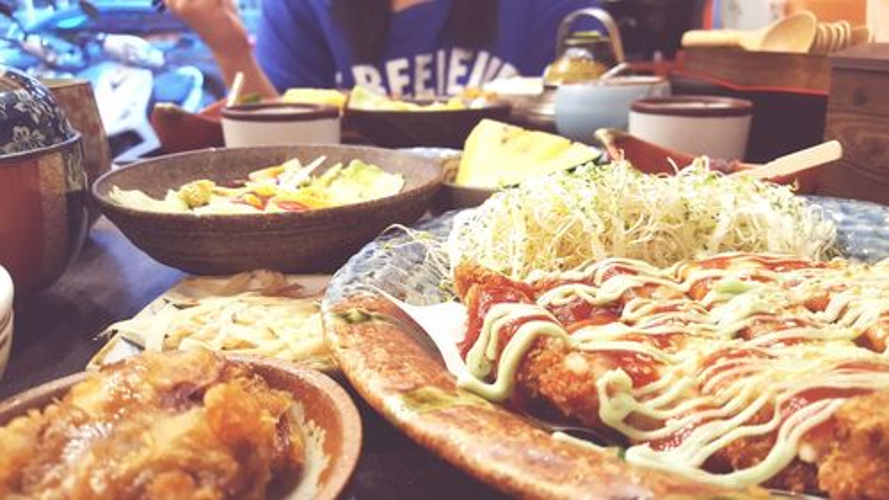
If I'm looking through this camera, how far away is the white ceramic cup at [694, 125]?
Depth: 74.9 cm.
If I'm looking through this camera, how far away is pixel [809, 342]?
Depth: 47.0 cm.
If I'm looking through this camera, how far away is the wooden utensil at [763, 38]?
Depth: 100.0 cm.
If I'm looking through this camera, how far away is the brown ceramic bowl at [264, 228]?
Depth: 56.9 cm.
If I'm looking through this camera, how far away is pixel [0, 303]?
Depth: 47.2 cm.
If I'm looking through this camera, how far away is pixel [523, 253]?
Depth: 59.2 cm.
